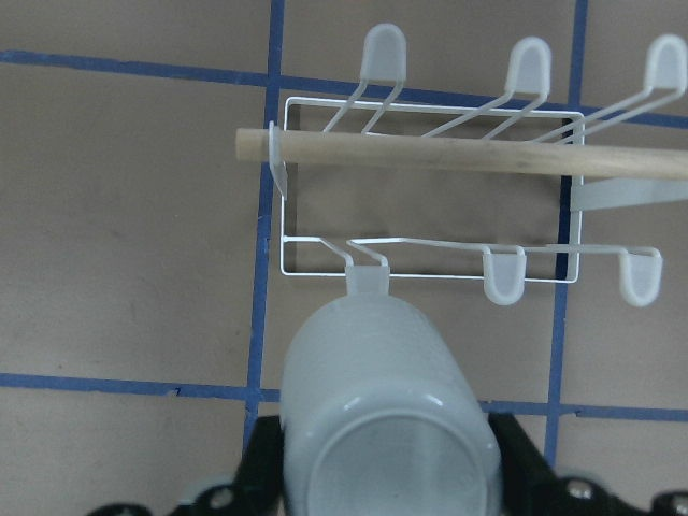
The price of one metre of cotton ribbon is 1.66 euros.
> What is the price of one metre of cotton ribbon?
One metre of cotton ribbon costs 1.66 euros.
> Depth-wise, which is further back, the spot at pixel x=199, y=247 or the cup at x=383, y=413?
the spot at pixel x=199, y=247
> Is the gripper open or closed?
The gripper is partly open, with its jaws on either side of a white object.
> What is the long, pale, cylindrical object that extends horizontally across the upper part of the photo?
It is a wooden rod.
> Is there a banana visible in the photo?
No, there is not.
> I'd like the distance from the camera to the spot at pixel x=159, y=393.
37.9 cm
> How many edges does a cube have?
Twelve edges.
